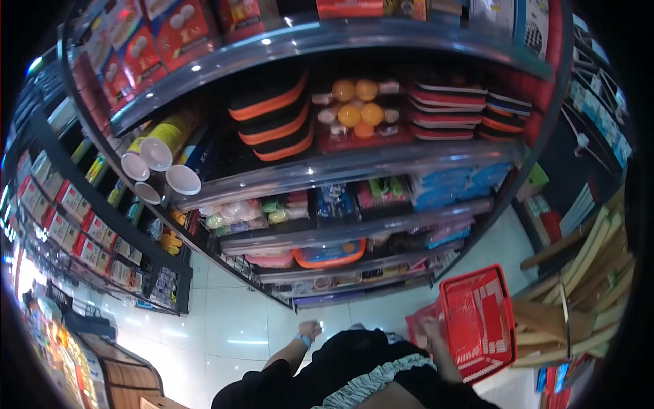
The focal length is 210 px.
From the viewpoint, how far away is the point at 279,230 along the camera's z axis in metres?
0.602

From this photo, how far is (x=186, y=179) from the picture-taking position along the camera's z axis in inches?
11.54

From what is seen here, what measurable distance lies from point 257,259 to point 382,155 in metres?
0.579

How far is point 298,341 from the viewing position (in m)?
0.511

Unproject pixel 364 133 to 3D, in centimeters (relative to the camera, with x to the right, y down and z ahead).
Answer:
(8.4, -13.4, 38.3)

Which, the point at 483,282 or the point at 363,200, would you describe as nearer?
the point at 363,200

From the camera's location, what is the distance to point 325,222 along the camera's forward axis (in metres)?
0.578

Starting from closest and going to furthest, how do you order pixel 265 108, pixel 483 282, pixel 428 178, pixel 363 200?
pixel 265 108 < pixel 428 178 < pixel 363 200 < pixel 483 282

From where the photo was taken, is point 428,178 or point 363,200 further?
point 363,200

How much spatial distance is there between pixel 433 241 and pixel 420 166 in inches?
17.22

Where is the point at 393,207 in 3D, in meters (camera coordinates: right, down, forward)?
(0.200, 0.011, 0.549)

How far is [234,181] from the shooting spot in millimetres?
402

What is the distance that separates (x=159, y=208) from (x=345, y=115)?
0.466 meters

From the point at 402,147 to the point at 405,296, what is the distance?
136.6cm

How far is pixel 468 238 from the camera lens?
73.3cm

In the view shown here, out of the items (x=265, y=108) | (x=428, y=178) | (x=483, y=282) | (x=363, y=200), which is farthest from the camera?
(x=483, y=282)

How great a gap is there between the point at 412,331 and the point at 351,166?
3.864 feet

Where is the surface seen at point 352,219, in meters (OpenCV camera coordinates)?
(0.087, 0.047, 0.576)

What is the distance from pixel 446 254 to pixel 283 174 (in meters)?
0.967

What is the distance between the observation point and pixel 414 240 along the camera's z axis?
0.704 meters

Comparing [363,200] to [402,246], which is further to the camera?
[402,246]

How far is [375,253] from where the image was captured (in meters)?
0.833

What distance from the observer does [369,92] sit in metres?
0.313
